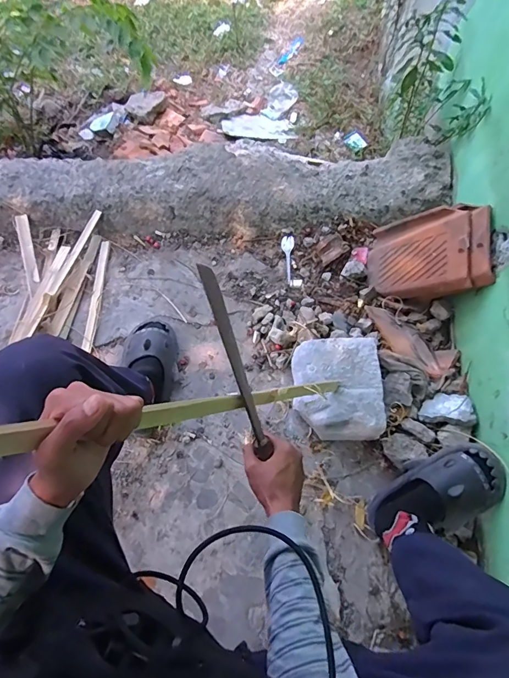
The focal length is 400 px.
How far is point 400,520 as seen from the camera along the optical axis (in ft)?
2.481

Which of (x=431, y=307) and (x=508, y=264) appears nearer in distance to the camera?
(x=508, y=264)

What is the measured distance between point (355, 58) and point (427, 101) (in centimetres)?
129.3

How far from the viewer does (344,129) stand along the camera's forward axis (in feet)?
6.101

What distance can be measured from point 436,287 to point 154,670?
0.921 m

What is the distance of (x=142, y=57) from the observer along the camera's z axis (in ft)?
3.972

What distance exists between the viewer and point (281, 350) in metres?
1.063

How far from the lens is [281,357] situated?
105.5 centimetres

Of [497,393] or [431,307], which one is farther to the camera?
[431,307]

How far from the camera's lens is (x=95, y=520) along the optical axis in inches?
22.90

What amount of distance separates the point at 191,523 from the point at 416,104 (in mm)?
1457

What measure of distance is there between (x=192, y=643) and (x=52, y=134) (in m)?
2.262

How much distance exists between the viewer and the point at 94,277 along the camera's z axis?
1.139m

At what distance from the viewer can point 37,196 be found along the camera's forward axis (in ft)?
3.856

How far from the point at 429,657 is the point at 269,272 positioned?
928mm

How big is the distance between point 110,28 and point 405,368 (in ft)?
4.237

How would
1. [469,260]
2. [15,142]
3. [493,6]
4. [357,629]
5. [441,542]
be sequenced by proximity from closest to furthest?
[441,542], [357,629], [469,260], [493,6], [15,142]

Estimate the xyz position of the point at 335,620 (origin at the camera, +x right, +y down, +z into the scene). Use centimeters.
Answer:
(16.1, 56.1, 80.5)

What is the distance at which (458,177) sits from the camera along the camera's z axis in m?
1.115

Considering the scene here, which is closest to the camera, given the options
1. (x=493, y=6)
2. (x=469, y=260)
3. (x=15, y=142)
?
(x=469, y=260)

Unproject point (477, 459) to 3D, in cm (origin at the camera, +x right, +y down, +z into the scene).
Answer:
(44.2, 23.8, 80.2)

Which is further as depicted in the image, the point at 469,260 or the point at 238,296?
the point at 238,296

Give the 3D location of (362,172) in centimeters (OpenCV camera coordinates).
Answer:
(32.1, -49.5, 120.1)
